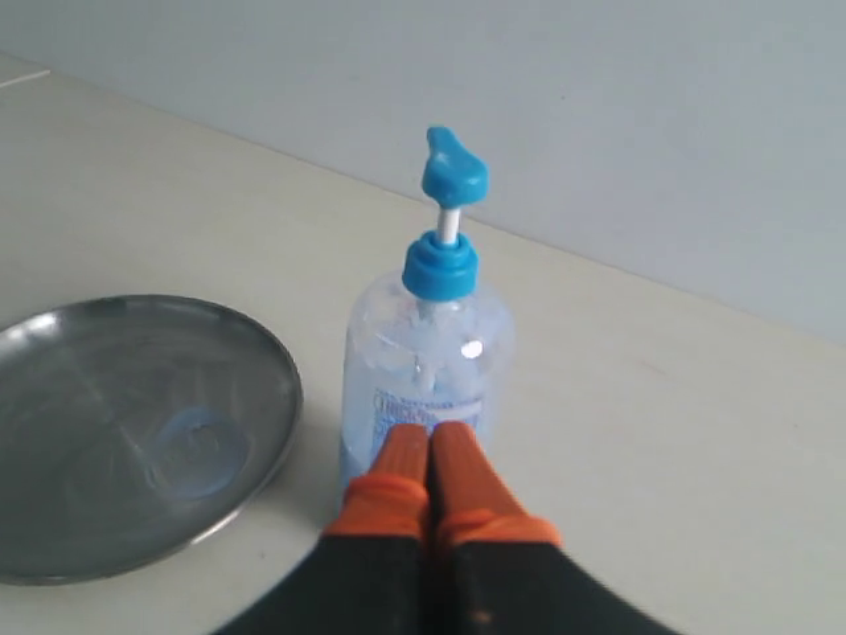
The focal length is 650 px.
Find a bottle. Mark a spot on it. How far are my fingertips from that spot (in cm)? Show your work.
Where the fingertips would meet: at (429, 475), depth ≈ 12.0 cm
Bottle: at (430, 334), depth ≈ 30.9 cm
Forward = object depth - fingertip depth = 30.9 - 12.0 = 18.9 cm
Right of the fingertips ≈ 0.3 cm
Down from the fingertips ≈ -1.4 cm
Distance = √(forward² + right² + down²) = √(18.9² + 0.3² + (-1.4)²) = 19.0 cm
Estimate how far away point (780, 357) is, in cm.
61.0
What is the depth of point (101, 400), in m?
0.487
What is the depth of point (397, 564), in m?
0.074
